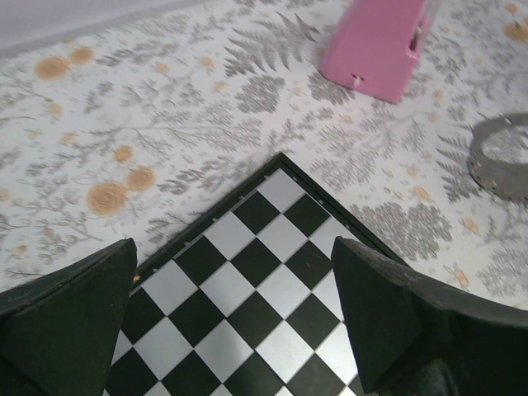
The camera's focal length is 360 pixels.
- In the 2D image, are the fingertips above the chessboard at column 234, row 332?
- yes
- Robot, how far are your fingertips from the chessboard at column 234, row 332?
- about 0.177 m
